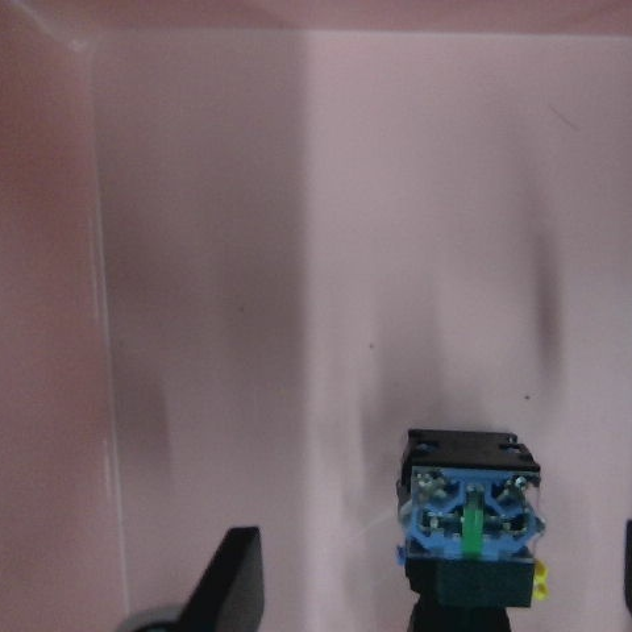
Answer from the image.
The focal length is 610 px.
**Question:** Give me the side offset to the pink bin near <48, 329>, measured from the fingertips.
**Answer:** 9.5 cm left

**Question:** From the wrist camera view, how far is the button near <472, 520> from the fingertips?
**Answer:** ~1.4 cm

